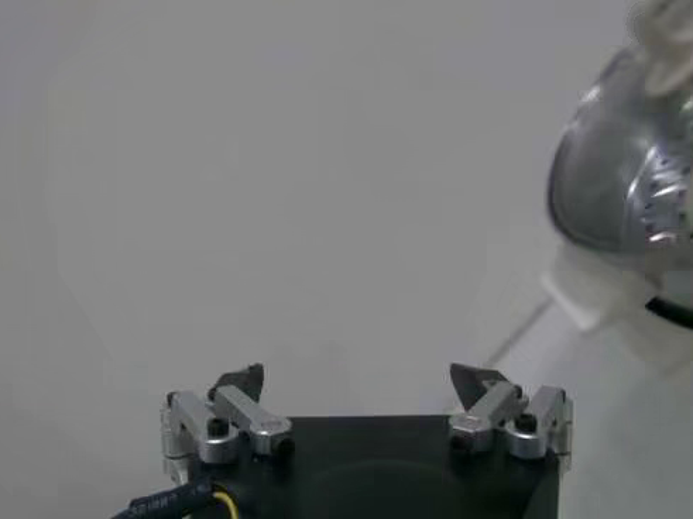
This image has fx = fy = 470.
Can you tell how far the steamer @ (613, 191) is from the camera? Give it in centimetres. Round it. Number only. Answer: 36
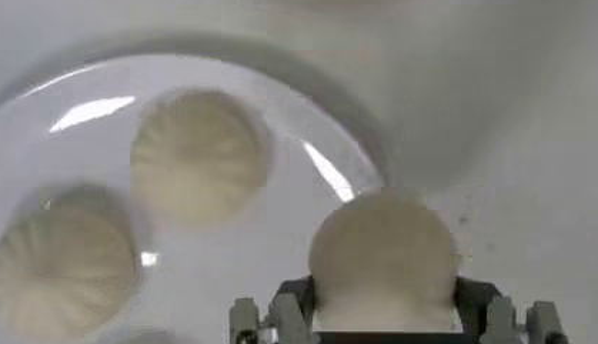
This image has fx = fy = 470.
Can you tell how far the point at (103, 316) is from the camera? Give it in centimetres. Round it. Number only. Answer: 36
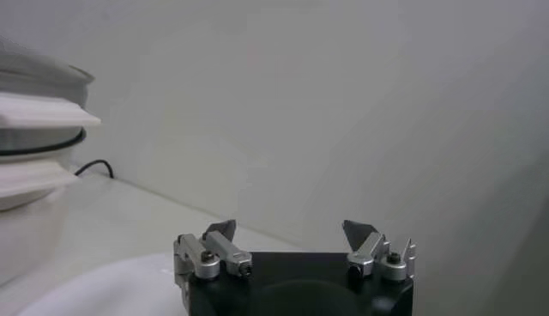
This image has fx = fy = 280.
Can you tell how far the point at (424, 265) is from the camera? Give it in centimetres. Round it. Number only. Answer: 56
